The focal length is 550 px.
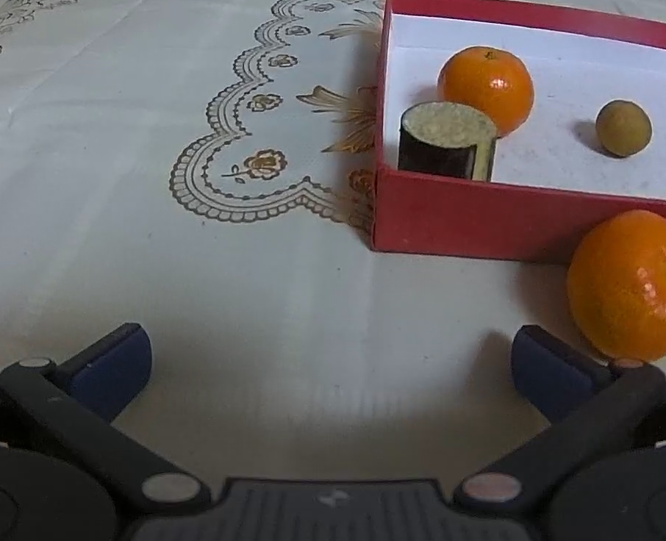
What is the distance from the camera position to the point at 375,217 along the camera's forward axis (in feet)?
0.577

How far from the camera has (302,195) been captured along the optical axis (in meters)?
0.209

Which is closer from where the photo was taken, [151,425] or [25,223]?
[151,425]

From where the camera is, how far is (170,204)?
205mm

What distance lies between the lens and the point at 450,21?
0.958 ft

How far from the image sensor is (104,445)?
72mm

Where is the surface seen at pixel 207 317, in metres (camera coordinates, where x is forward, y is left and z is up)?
(0.166, 0.038, -0.015)

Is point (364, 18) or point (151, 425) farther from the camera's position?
point (364, 18)

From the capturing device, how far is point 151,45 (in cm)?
32.0

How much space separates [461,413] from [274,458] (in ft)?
0.164

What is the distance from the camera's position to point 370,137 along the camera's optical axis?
23.8 centimetres

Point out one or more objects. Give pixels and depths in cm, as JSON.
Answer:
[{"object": "brown round fruit", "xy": [624, 129], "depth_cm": 21.2}, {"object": "red tray", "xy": [569, 226], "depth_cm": 16.5}, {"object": "cream embroidered cloth", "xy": [54, 173], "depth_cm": 21.9}]

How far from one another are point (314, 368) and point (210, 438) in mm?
35

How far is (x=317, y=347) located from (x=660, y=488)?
4.40 inches

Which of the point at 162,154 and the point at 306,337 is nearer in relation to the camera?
the point at 306,337

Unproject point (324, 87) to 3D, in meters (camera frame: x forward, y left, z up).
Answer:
(0.273, 0.004, 0.095)

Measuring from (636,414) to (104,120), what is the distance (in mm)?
257

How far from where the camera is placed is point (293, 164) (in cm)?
22.4
